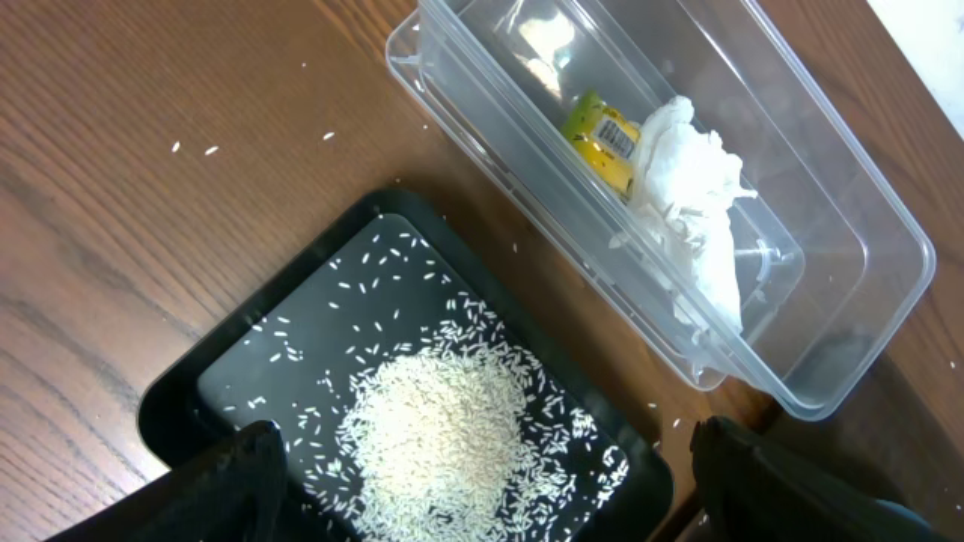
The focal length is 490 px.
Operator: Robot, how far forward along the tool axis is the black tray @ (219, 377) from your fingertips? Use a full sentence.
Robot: In the gripper's forward direction, the gap from the tips to the black tray @ (219, 377) measures 6.1 inches.
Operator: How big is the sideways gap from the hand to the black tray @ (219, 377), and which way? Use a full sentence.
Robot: The side offset from the fingertips to the black tray @ (219, 377) works out to 6.0 inches left.
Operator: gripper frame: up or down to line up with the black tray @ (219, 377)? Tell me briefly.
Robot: Move down.
